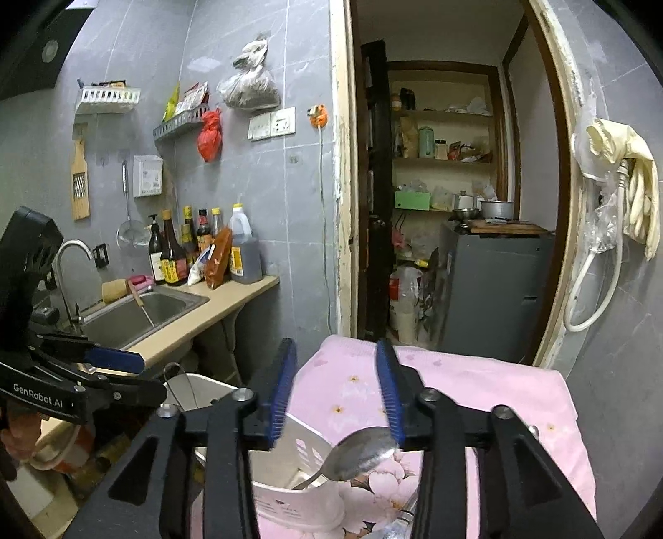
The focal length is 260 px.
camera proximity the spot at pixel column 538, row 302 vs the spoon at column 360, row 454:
spoon at column 360, row 454
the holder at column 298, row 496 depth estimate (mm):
118
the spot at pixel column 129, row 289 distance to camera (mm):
706
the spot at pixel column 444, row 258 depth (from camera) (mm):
1225
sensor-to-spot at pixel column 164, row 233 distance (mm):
754
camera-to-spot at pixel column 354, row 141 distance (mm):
675
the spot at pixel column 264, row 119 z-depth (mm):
691
